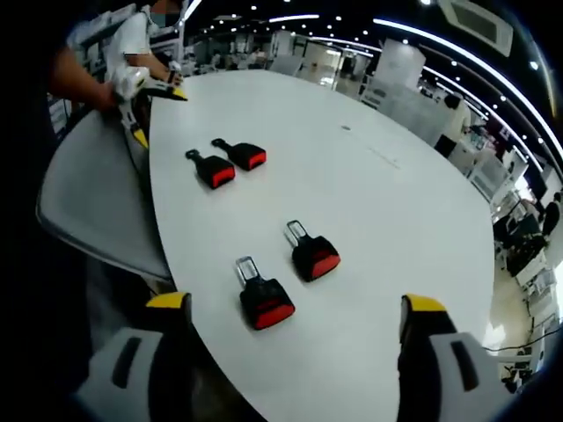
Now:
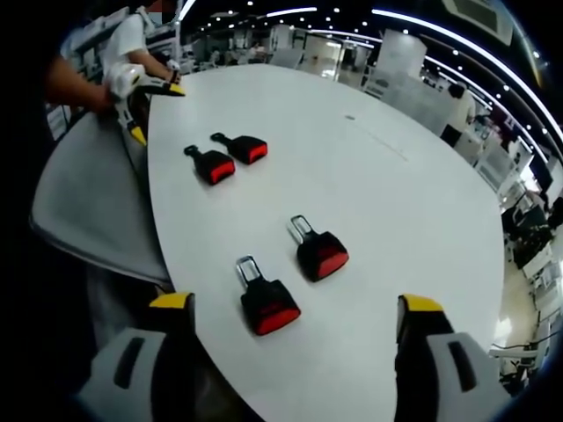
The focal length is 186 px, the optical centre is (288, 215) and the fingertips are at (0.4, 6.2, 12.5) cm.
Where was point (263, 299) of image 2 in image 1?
[261, 296]
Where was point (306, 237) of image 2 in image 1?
[301, 241]
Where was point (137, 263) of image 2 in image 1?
[140, 260]
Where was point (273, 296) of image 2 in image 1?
[269, 294]
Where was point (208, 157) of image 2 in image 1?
[209, 162]
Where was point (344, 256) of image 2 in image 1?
[336, 258]
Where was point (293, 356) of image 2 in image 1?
[288, 351]
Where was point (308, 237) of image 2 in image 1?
[302, 241]
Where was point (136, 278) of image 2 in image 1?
[139, 275]
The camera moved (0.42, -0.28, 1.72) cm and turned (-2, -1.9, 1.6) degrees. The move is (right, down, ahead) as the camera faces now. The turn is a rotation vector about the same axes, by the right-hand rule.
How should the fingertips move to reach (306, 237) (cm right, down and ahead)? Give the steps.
In image 1: (301, 241)
Lens distortion: small
Corrected for the turn = (301, 241) rotated by (2, 1.9, -1.6) degrees = (308, 234)
Parallax in y = 234 − 237 = -3 px, too small to triangulate
Depth by eye ≈ 23.2 cm
Right of the camera ≈ 2.3 cm
Down from the camera ≈ 2.9 cm
From the fingertips = (right, down, depth) − fingertips = (2.3, 2.9, 23.2) − (0.4, 6.2, 12.5) = (1.9, -3.3, 10.7) cm
Between the fingers? no
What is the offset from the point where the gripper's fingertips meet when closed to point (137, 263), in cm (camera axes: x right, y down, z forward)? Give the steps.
In image 1: (140, 260)
Lens distortion: too large to triangulate
Depth by eye ≈ 15.8 cm
Right of the camera ≈ -17.5 cm
Down from the camera ≈ 5.6 cm
From the fingertips = (right, down, depth) − fingertips = (-17.5, 5.6, 15.8) − (0.4, 6.2, 12.5) = (-17.9, -0.6, 3.3) cm
Between the fingers? no
